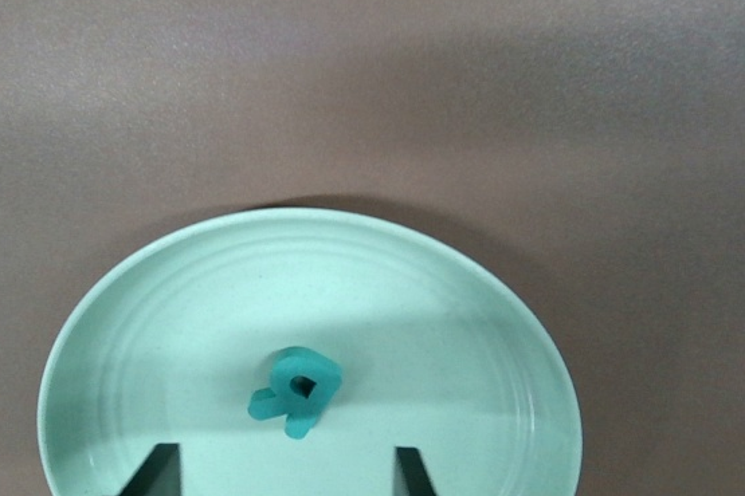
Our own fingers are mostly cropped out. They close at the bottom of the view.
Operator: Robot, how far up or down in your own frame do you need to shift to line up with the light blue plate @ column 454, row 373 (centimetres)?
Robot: 2.7 cm up.
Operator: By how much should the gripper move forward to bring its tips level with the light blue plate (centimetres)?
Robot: 3.6 cm.
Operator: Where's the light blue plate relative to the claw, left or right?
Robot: Right.
